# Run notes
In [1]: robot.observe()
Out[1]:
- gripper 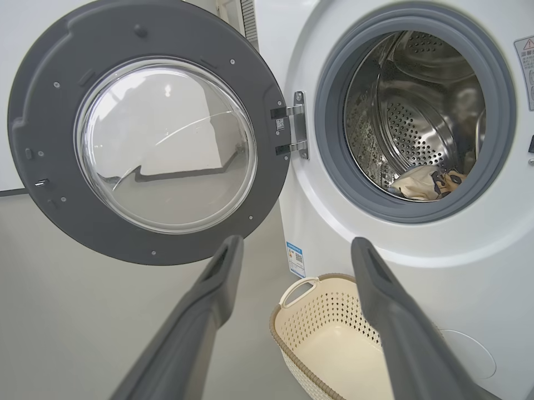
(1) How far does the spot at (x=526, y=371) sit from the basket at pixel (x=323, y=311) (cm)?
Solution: 35.1 cm.
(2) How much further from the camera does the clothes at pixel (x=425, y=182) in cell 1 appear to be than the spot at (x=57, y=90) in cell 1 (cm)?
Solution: 12.8 cm.
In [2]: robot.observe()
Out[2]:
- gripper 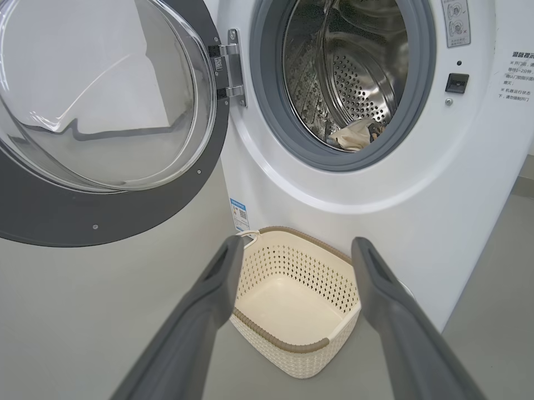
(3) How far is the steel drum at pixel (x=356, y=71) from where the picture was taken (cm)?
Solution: 67.3 cm.
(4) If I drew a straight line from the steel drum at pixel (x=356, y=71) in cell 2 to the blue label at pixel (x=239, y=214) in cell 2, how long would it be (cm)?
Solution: 48.0 cm.
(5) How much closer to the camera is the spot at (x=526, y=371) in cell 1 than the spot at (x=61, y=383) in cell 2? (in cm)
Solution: 13.7 cm.
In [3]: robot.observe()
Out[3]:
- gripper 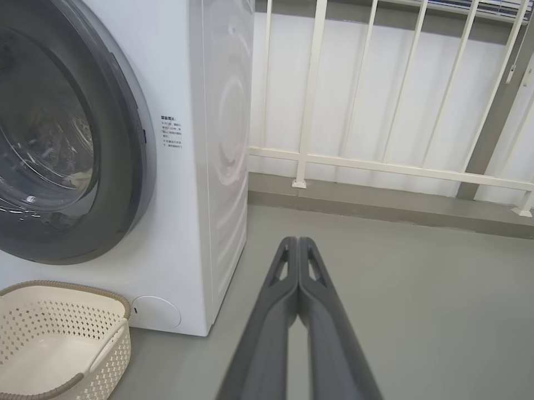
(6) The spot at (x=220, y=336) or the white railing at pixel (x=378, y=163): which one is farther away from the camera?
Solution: The white railing at pixel (x=378, y=163).
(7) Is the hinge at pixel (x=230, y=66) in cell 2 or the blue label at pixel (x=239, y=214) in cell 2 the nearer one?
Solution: The hinge.
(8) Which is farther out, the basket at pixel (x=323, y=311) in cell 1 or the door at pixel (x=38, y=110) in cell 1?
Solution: The basket.
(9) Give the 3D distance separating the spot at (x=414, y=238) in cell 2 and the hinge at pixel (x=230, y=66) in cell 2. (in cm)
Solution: 43.8 cm.
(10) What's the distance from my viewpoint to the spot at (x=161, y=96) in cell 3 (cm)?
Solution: 38.9 cm.
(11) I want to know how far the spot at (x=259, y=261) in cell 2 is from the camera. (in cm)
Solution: 61.2 cm.
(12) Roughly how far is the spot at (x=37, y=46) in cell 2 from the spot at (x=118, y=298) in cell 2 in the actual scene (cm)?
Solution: 52.2 cm.
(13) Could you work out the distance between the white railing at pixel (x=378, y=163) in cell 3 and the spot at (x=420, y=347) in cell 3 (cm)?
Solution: 75.9 cm.
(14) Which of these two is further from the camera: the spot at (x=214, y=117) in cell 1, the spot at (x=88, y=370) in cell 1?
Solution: The spot at (x=88, y=370) in cell 1.
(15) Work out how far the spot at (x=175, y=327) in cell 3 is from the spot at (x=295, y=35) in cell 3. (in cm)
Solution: 104.7 cm.
